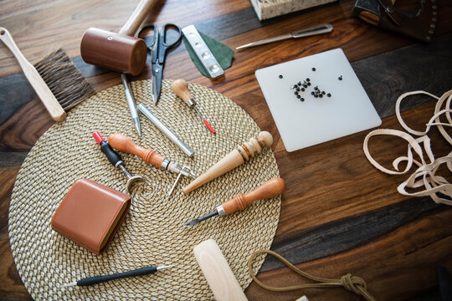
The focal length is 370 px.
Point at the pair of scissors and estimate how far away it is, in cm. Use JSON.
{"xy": [159, 50], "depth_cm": 62.2}
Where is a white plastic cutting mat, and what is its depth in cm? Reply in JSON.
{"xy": [319, 109], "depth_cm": 59.2}
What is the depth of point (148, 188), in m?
0.539
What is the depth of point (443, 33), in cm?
63.6
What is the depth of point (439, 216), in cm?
53.1
